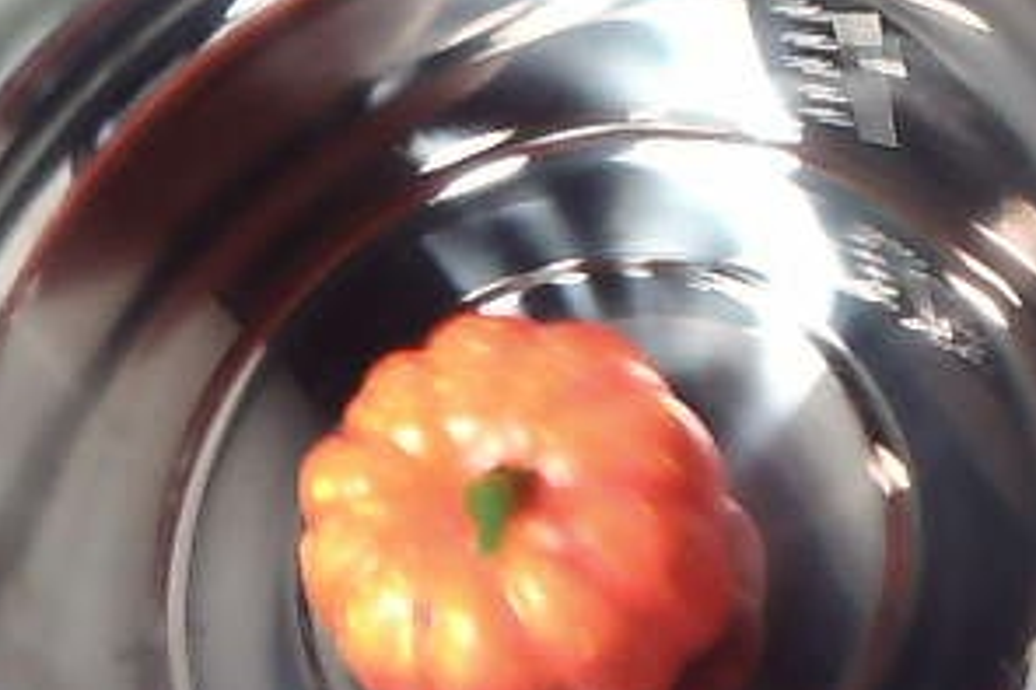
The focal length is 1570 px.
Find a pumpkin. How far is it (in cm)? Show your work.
Location: (530, 527)
Endpoints: (299, 508), (756, 550)
Size in pixels = sqrt((756 - 299)^2 + (550 - 508)^2) = 459 px
Real size ≈ 8.4 cm
Depth = focal length * real size / size in pixels = 1570 * 8.4 / 459 = 28.7 cm
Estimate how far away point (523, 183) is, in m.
0.35
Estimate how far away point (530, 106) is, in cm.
34.2
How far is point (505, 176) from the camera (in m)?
0.35
